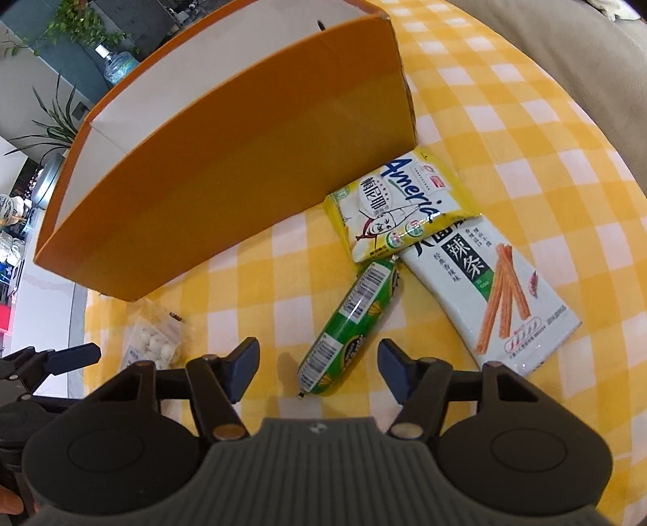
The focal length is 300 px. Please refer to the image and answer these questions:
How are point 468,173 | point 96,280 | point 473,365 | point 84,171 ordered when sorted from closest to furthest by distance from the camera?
point 473,365 → point 468,173 → point 96,280 → point 84,171

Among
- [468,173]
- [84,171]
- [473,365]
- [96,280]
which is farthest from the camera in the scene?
[84,171]

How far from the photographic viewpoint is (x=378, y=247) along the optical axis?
0.17 meters

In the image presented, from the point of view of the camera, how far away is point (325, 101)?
14.1 centimetres

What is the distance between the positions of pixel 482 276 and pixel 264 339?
0.454ft

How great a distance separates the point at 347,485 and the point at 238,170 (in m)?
0.17

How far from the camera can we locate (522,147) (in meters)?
0.17

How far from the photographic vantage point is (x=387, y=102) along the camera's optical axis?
150 millimetres

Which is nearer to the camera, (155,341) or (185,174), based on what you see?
(185,174)

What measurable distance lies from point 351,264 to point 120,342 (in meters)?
0.23

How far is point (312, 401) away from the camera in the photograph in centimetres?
16.9

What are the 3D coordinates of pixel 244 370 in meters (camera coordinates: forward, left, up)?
(0.114, 0.030, -0.039)

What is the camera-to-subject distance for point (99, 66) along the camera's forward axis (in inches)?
60.01

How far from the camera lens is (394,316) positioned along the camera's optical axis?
0.17 metres

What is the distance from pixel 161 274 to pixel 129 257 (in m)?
0.04

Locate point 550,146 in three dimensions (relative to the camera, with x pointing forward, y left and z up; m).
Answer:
(0.161, -0.171, 0.094)

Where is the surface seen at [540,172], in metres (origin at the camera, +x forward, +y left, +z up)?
(0.159, -0.151, 0.068)

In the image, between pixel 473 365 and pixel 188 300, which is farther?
pixel 188 300

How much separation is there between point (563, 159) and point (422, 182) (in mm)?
120

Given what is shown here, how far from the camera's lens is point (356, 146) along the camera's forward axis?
17.5 cm

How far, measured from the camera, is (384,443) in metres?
0.05

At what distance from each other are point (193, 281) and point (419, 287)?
0.17m

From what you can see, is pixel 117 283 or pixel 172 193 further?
pixel 117 283
